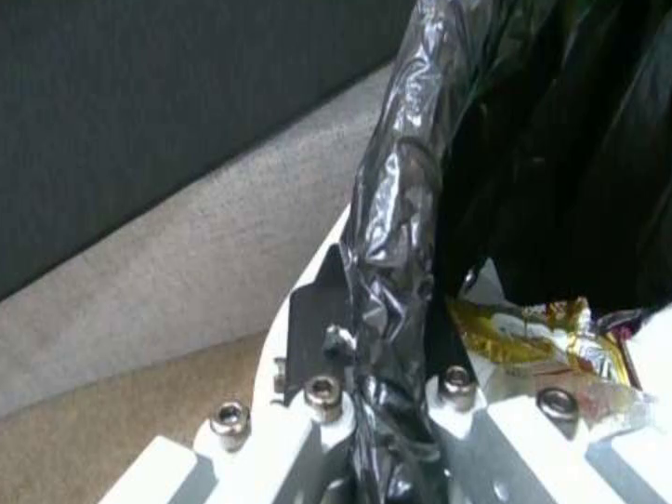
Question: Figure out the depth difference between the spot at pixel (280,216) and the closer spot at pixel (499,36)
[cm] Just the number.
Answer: 17.4

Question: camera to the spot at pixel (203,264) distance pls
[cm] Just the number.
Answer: 31.7

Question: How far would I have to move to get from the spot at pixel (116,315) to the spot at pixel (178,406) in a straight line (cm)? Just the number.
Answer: 9.6

